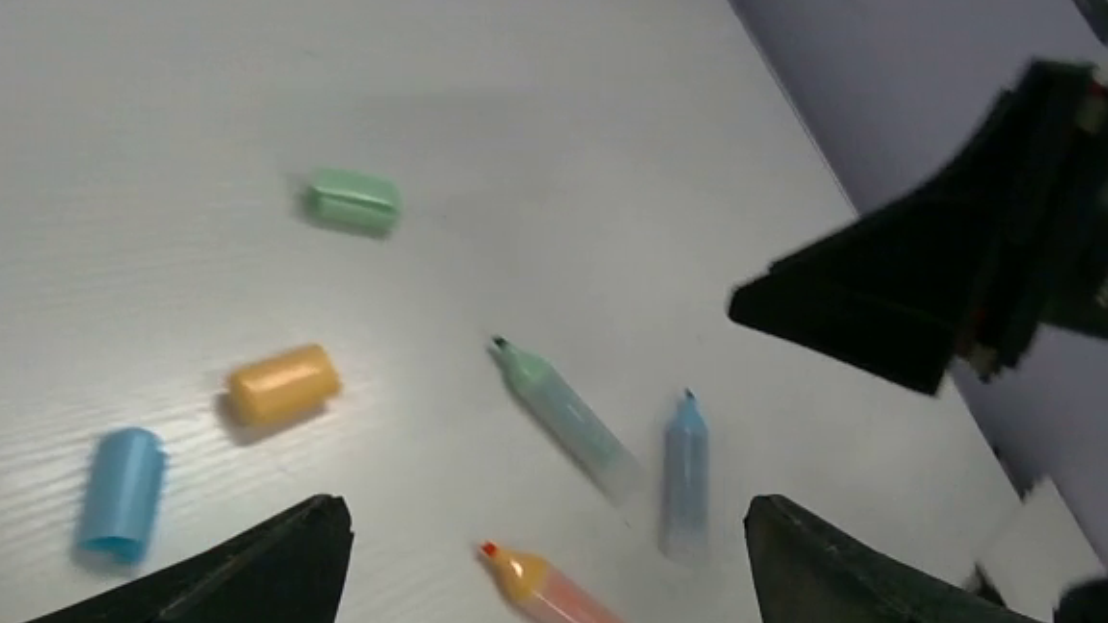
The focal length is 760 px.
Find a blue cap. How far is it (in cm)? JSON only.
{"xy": [127, 473], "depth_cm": 24.8}
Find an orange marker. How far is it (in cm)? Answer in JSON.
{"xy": [533, 583], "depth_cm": 33.0}
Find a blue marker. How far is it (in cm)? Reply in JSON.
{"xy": [687, 464], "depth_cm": 41.7}
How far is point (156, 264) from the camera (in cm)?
29.8
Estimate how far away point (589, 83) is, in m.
0.52
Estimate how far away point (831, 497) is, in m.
0.49
